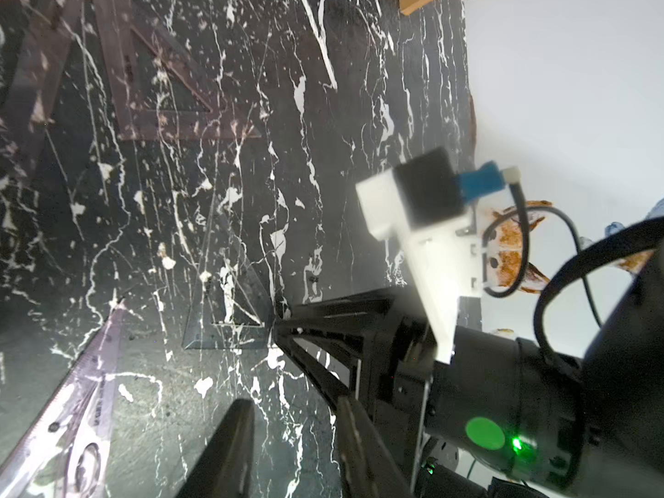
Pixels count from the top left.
[INFO] camera range to the point at column 195, row 359 (cm): 17.5
[INFO] the point at column 437, row 479 range from camera (cm): 37.0
[INFO] the point at column 557, row 79 farther than the point at column 318, row 216 by (cm): 23.0
[INFO] depth at the point at column 607, row 366 (cm): 14.6
